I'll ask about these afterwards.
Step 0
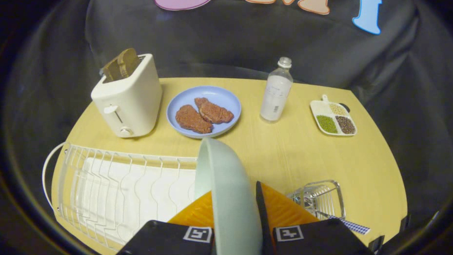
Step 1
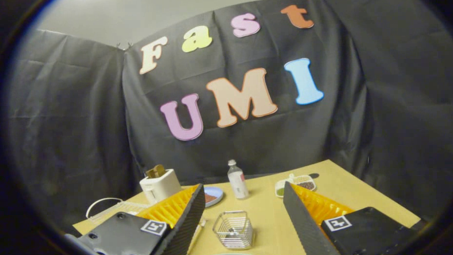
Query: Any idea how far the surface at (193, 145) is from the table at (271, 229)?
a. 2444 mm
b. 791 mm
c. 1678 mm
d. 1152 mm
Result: b. 791 mm
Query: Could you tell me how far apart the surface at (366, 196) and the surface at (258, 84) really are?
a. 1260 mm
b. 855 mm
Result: b. 855 mm
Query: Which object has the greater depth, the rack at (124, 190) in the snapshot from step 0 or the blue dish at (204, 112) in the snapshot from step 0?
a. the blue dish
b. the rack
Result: a. the blue dish
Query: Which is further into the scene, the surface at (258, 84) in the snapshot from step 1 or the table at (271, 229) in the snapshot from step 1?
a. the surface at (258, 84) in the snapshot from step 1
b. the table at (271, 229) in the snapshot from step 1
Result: a. the surface at (258, 84) in the snapshot from step 1
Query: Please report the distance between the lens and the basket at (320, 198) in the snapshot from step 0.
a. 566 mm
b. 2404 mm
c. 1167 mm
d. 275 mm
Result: d. 275 mm
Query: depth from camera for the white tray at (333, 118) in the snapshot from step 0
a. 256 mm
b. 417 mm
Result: b. 417 mm
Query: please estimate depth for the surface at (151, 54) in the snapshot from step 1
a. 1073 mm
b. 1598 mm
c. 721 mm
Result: a. 1073 mm
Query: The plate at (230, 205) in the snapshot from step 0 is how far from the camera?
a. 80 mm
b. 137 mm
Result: a. 80 mm
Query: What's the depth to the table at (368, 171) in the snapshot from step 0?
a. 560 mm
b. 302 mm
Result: b. 302 mm
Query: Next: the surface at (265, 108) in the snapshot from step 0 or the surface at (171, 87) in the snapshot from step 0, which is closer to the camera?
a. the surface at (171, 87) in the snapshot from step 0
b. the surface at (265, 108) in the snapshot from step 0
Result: b. the surface at (265, 108) in the snapshot from step 0
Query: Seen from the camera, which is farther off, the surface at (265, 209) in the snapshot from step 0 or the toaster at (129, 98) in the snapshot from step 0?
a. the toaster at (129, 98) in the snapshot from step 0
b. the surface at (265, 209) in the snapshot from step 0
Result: a. the toaster at (129, 98) in the snapshot from step 0
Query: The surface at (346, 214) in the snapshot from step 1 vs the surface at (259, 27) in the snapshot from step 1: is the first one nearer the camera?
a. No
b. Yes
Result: b. Yes
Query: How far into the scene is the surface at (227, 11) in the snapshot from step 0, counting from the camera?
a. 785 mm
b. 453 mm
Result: b. 453 mm
